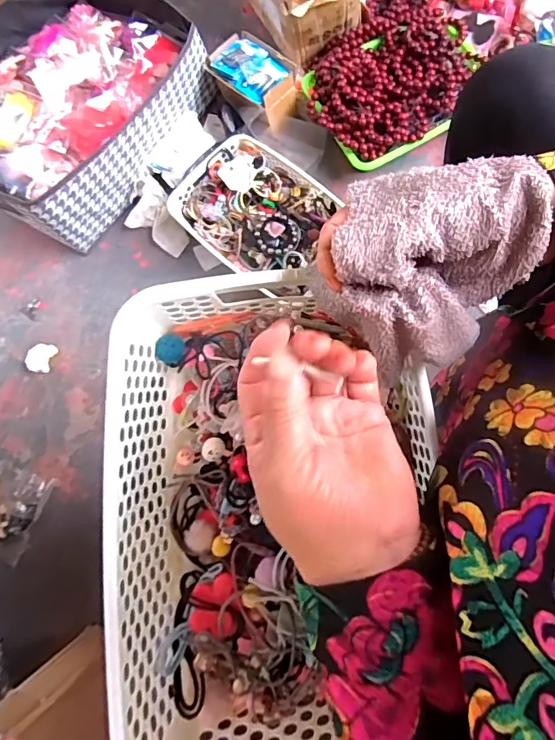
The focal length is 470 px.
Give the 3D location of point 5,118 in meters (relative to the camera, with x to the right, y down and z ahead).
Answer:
(-0.436, -0.425, 0.798)

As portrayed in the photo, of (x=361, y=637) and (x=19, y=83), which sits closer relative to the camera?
(x=361, y=637)

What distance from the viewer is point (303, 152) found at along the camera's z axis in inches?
32.82

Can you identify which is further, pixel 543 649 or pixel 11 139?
pixel 11 139

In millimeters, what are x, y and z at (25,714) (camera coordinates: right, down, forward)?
(-242, 333, 646)

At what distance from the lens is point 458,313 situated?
26.8 cm

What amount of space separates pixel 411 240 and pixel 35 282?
85.9 cm

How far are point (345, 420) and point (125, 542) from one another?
150mm

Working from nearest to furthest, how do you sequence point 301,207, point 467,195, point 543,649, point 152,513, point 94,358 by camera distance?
point 543,649
point 467,195
point 152,513
point 301,207
point 94,358

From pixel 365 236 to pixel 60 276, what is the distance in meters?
0.81

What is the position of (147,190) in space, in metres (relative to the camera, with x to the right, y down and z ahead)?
(-0.225, -0.333, 0.854)

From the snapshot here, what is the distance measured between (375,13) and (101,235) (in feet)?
2.28

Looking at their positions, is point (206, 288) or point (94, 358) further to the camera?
point (94, 358)

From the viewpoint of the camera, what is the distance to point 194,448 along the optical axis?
0.39m

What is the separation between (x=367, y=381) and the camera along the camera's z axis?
0.28 metres

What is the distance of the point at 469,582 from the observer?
0.697 ft

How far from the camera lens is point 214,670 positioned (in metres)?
0.39

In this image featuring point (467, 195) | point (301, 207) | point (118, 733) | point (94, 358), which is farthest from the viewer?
point (94, 358)

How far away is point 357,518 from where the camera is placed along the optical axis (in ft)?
0.77

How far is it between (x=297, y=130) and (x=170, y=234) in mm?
298

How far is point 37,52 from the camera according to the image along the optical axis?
0.84 metres

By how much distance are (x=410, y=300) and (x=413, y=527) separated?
11.5cm

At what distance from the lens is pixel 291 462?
0.23 meters
